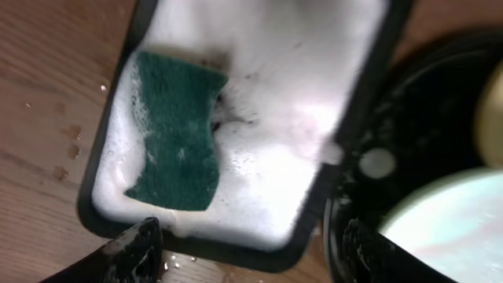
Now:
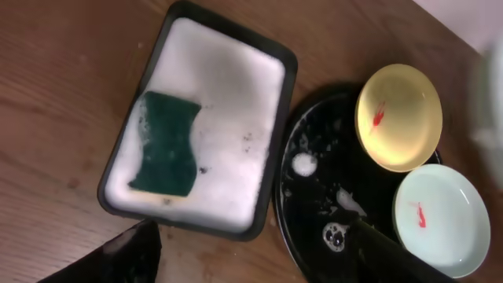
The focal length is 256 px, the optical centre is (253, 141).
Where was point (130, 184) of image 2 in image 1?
[126, 193]
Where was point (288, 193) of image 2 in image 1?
[345, 201]
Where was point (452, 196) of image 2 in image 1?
out of view
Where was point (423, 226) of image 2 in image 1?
out of view
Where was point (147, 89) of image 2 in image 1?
[148, 40]
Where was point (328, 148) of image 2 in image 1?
[420, 142]
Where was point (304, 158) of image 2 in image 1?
[380, 155]
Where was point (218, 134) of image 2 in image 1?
[255, 118]
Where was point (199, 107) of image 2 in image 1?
[225, 77]
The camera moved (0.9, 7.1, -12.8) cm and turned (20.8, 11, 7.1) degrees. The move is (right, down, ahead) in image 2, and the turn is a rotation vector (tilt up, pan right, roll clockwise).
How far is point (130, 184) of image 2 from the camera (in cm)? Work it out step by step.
Same point in image 1: (126, 193)
Lens distortion: small
Corrected for the turn = (126, 193) rotated by (-20.8, -11, -7.1) degrees = (41, 345)
Disparity in y = 345 − 184 = 161 px
Pixels from centre = 345 − 141 = 204 px
Depth = (focal length × move down − pixels from centre × move ahead) ÷ disparity = (256 × 7.1 − 204 × (-12.8)) ÷ 161 = (1817.6 − (-2611.2)) ÷ 161 = 4428.8 ÷ 161 = 27.5 cm
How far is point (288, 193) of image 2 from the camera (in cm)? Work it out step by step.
Same point in image 1: (345, 201)
Lens distortion: small
Corrected for the turn = (345, 201) rotated by (-20.8, -11, -7.1) degrees = (315, 295)
Disparity in y = 295 − 193 = 102 px
Pixels from centre = 295 − 141 = 154 px
Depth = (focal length × move down − pixels from centre × move ahead) ÷ disparity = (256 × 7.1 − 154 × (-12.8)) ÷ 102 = (1817.6 − (-1971.2)) ÷ 102 = 3788.8 ÷ 102 = 37.1 cm
